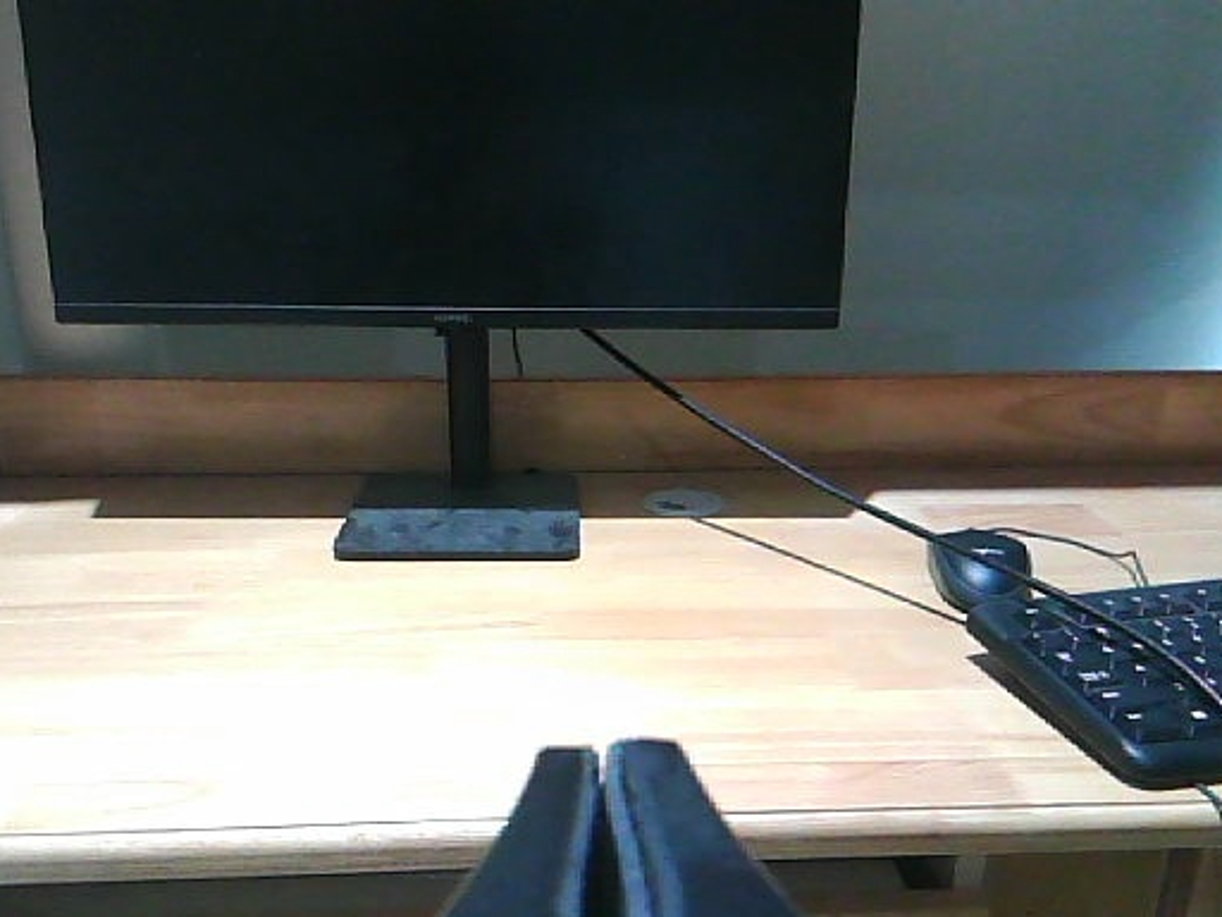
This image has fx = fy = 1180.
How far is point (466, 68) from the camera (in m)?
0.762
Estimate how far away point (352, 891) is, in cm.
55.9
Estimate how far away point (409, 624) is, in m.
0.722
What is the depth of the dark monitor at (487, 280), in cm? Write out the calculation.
True size ≈ 52.9 cm
Endpoints: (51, 280), (841, 280)
Size in the image = 841 − 51 = 790 px
Distance = focal length × true size ÷ size in the image = 1180 × 52.9 ÷ 790 = 79.0 cm
